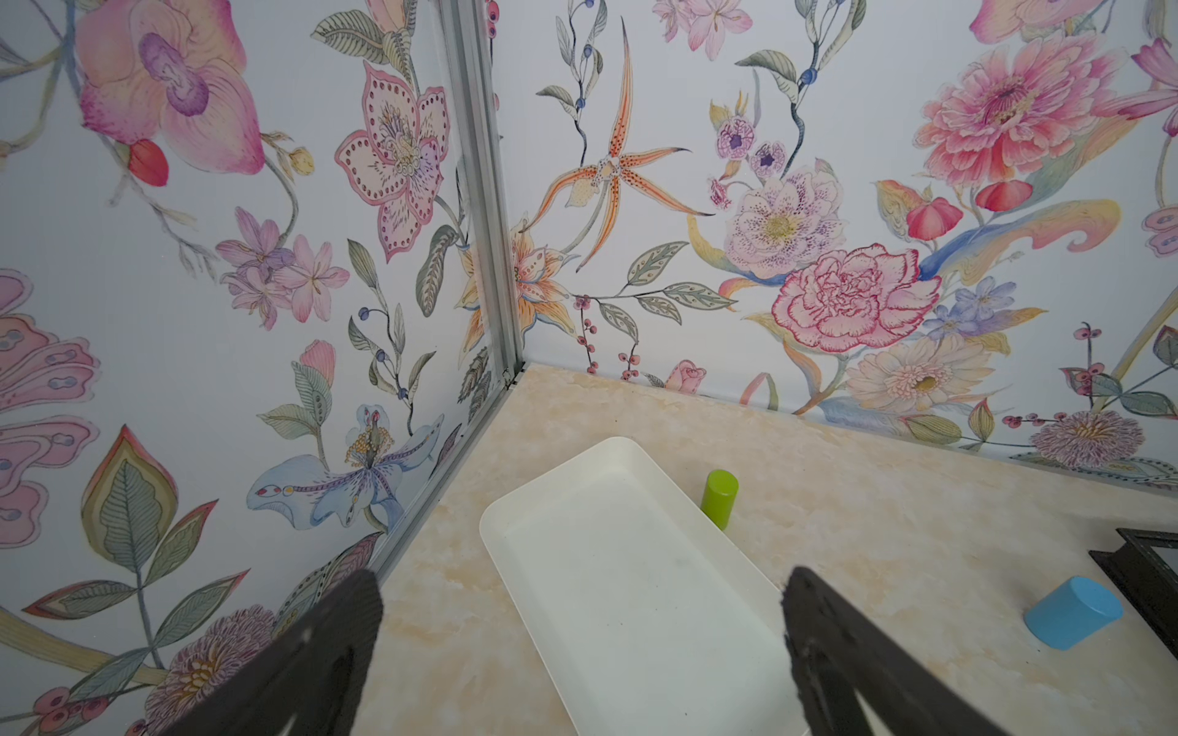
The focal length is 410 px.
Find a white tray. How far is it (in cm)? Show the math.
Pixel: (648, 606)
Endpoints: (545, 665), (752, 564)
Size in pixels = sqrt((752 - 545)^2 + (665 - 564)^2) = 230 px
Real size ≈ 19.1 cm
Depth = focal length * real size / size in pixels = 410 * 19.1 / 230 = 34.0 cm
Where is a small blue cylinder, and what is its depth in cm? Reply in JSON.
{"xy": [1057, 619], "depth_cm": 33.5}
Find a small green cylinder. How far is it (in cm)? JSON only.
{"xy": [721, 489], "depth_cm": 39.8}
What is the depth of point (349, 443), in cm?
40.2
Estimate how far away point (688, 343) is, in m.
0.576
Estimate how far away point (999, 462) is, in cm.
48.9
